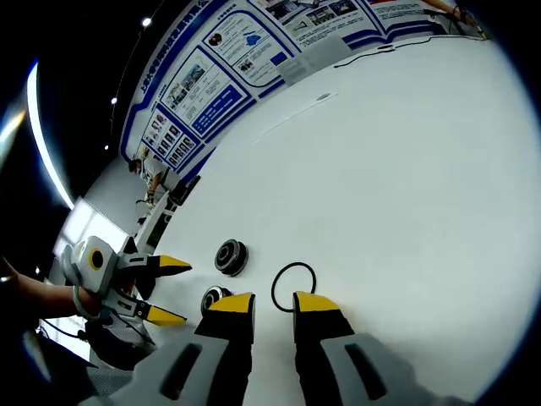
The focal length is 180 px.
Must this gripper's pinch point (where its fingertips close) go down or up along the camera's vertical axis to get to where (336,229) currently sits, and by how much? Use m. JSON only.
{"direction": "up", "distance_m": 0.044}

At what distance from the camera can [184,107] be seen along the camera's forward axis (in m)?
2.170

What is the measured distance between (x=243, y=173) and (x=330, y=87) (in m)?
0.357

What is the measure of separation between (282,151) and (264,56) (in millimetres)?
1998

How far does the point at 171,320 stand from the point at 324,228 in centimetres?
20.0

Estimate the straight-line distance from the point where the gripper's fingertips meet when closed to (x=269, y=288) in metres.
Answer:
0.032

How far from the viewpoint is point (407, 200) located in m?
0.114

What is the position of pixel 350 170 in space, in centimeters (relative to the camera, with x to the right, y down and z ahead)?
(8.2, -4.1, 17.8)

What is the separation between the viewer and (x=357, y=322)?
3.50 inches

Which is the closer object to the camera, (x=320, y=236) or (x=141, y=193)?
(x=320, y=236)

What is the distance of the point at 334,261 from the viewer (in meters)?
0.130

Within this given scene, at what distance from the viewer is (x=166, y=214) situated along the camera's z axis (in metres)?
1.907

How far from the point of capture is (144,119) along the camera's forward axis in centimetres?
237.9

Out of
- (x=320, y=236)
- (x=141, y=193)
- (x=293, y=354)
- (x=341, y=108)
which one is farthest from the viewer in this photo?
(x=141, y=193)

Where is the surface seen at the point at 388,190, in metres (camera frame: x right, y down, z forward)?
(0.099, -0.016, 0.132)

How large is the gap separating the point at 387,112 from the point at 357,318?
25.5cm

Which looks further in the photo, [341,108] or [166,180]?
[166,180]

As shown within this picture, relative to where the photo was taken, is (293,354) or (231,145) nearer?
(293,354)

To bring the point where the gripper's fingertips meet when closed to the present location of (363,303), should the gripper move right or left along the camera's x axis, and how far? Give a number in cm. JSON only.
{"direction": "right", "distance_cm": 5.5}

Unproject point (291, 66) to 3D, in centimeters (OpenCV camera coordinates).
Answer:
(9.6, -79.1, 75.9)

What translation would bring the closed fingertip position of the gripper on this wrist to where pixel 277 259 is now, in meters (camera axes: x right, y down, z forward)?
(0.000, -0.013, 0.045)

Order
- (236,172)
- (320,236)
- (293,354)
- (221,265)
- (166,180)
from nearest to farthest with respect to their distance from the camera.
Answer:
(293,354)
(320,236)
(221,265)
(236,172)
(166,180)

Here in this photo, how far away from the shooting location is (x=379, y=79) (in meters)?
0.265

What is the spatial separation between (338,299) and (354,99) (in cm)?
33.9

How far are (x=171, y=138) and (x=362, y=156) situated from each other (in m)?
3.418

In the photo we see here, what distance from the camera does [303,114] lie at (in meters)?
0.383

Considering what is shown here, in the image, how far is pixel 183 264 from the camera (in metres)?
0.218
